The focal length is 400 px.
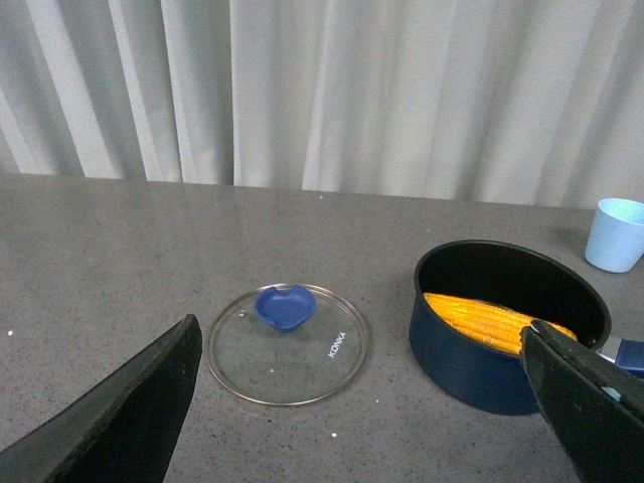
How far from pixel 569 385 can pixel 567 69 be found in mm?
657

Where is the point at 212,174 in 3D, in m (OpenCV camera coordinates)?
(-0.198, -0.134, 0.734)

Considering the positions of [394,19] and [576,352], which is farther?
[394,19]

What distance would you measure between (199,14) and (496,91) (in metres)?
0.474

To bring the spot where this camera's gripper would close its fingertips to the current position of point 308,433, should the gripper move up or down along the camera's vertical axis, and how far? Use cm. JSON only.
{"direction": "down", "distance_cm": 13.3}

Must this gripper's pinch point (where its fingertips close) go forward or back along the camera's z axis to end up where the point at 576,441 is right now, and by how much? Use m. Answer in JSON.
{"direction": "back", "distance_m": 0.020}

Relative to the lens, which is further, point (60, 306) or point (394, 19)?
point (394, 19)

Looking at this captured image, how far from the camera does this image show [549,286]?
416 mm

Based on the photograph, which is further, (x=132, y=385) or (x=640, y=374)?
(x=640, y=374)

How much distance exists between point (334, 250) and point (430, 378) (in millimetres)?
246

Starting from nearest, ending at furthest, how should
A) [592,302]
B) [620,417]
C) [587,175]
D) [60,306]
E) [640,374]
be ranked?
[620,417], [640,374], [592,302], [60,306], [587,175]

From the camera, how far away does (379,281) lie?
0.518 meters

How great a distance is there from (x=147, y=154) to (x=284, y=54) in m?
0.300

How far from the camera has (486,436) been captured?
337 mm

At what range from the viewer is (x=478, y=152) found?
70.0cm

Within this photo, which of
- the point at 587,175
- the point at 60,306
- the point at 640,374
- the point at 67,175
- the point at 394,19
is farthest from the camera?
the point at 67,175

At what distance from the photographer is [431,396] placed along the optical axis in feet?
1.211

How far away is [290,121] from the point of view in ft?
2.263

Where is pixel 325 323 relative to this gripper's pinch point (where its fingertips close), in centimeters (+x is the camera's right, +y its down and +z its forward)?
(-0.4, 6.2, 34.4)

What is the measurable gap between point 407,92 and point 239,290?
1.320 feet

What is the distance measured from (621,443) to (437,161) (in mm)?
667

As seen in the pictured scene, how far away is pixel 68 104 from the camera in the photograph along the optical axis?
68.7 centimetres

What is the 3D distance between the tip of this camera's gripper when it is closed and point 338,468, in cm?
25.6

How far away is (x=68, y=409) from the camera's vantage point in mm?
68

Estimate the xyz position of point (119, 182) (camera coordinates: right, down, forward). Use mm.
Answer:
(-392, -127, 777)

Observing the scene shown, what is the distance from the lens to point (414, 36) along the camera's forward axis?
0.585 metres

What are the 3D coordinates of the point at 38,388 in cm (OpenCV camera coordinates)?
(-26.1, 13.0, 36.7)
